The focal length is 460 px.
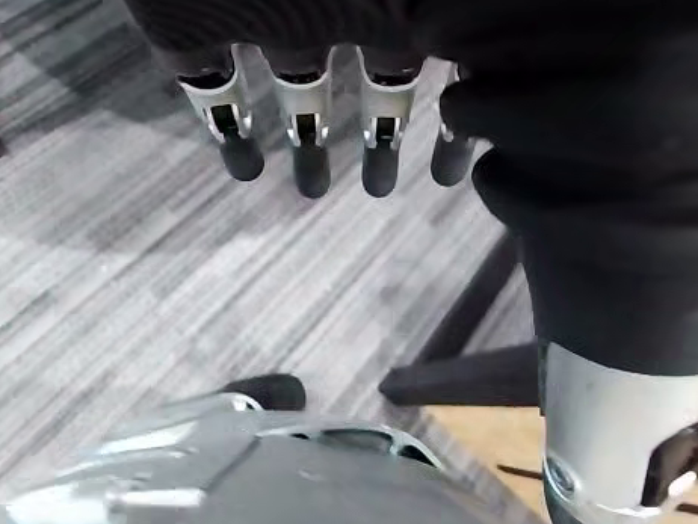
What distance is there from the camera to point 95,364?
0.501 m

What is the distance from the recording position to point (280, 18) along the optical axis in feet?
0.281

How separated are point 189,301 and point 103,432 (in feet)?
0.550

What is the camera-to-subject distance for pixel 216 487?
14.0 centimetres

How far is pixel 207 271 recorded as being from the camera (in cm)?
56.5

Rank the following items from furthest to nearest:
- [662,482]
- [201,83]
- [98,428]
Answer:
[98,428] → [201,83] → [662,482]

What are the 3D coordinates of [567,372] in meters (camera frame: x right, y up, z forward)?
(0.034, -0.017, 0.070)

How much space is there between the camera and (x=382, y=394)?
566 mm

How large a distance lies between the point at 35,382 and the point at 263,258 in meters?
0.281

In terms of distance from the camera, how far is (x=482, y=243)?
686 millimetres

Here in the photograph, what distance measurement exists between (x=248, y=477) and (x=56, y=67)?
0.629 metres

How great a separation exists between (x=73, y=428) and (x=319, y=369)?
0.272 m

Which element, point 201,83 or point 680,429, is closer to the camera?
point 680,429

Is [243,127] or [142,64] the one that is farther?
[142,64]

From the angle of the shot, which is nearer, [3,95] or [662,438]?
[662,438]

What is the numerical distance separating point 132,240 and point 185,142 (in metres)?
0.148

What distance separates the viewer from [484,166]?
0.225ft

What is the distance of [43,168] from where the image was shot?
1.805 feet

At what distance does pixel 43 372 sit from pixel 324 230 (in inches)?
14.29

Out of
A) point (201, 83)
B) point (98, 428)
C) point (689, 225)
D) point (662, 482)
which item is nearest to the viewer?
point (689, 225)

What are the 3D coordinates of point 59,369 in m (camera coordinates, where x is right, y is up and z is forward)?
(-0.313, -0.117, 0.493)

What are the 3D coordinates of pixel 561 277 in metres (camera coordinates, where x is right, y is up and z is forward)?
(0.029, -0.002, 0.063)

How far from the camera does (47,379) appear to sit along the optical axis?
487 millimetres
